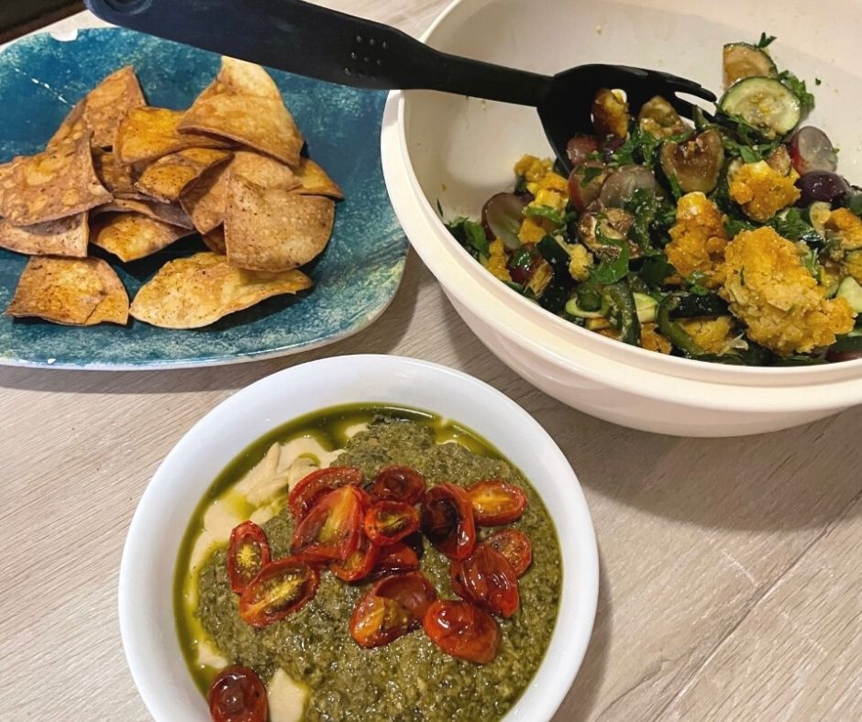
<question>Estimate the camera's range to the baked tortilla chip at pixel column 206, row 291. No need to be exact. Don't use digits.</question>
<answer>Forty-eight centimetres</answer>
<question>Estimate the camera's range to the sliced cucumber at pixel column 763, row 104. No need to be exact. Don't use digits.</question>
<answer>Forty-nine centimetres</answer>
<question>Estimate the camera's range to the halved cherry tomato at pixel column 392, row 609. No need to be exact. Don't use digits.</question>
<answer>Thirty-eight centimetres</answer>
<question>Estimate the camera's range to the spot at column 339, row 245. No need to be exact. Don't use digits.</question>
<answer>Fifty-one centimetres</answer>
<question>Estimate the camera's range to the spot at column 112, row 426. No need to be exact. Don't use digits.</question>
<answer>Forty-eight centimetres</answer>
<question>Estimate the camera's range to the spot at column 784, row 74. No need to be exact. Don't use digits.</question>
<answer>Forty-nine centimetres</answer>
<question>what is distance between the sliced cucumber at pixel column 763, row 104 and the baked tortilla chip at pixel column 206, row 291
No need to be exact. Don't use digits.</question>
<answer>Twenty-four centimetres</answer>
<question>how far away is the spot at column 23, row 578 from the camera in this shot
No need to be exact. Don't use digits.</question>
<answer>Forty-five centimetres</answer>
